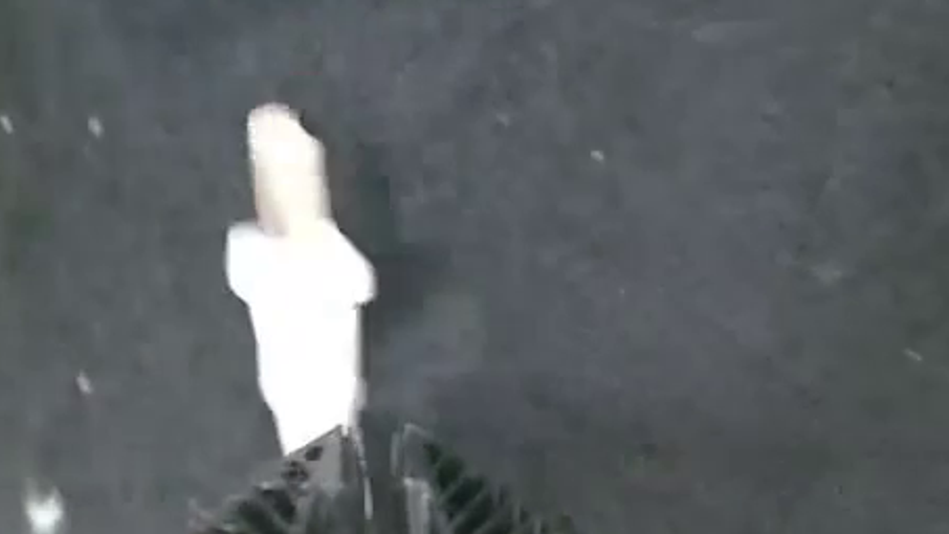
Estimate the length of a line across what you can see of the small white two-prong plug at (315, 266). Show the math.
Real span ≈ 1.9 cm
Opposite edges: (232, 292), (361, 253)
Span in the image = √((361 − 232)² + (292 − 253)²) = 135 px
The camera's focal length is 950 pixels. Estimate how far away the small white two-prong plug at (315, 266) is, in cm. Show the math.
Distance from the camera = focal length × real span ÷ span in the image = 950 × 1.9 ÷ 135 = 13.4 cm
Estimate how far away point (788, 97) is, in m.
0.128
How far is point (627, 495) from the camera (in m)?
0.148
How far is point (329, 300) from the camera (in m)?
0.128
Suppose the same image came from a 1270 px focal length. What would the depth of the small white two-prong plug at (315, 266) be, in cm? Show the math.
Distance from the camera = focal length × real span ÷ span in the image = 1270 × 1.9 ÷ 135 = 17.9 cm
